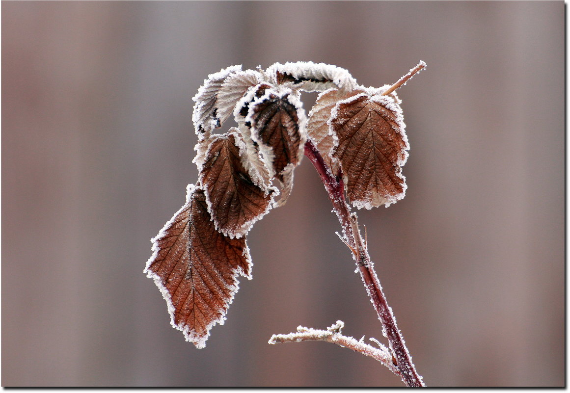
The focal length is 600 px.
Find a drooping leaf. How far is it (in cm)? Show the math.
Location: (197, 269)
Opposite edges: (191, 184), (201, 347)
Size in pixels = sqrt((201 - 191)^2 + (347 - 184)^2) = 163 px
True size ≈ 5.4 cm
Depth = focal length * true size / size in pixels = 600 * 5.4 / 163 = 19.9 cm
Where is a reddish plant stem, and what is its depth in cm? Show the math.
Location: (365, 266)
Opposite edges: (312, 142), (416, 386)
Size in pixels = sqrt((416 - 312)^2 + (386 - 142)^2) = 265 px
True size ≈ 8.1 cm
Depth = focal length * true size / size in pixels = 600 * 8.1 / 265 = 18.3 cm
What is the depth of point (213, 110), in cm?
19.1
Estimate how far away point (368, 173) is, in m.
0.187
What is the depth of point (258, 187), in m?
0.192
